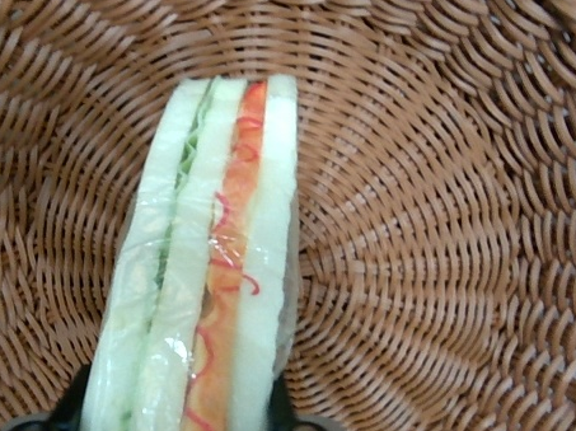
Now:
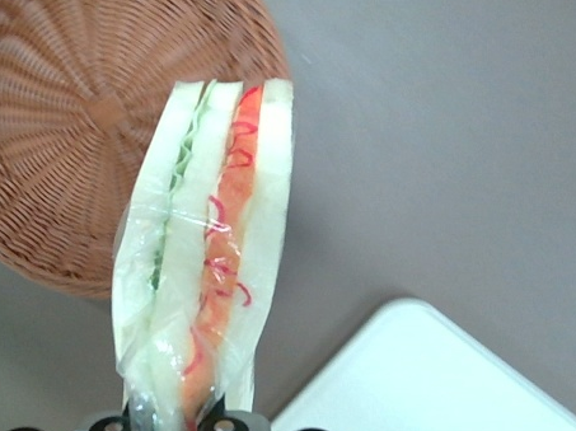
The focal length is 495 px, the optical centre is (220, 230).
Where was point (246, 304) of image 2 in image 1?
moved
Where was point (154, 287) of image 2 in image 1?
moved
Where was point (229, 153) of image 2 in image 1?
moved
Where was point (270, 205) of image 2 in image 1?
moved
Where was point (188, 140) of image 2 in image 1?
moved
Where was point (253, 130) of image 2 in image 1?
moved
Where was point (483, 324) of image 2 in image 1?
out of view
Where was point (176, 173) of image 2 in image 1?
moved
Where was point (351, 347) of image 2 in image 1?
out of view
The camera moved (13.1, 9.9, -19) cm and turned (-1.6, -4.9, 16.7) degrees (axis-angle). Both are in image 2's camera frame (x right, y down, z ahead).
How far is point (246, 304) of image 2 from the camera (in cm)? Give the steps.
Same point in image 1: it moved, so can't triangulate
Estimated depth ≈ 14.4 cm
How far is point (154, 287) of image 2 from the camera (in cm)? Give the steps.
Same point in image 1: it moved, so can't triangulate
Estimated depth ≈ 14.5 cm
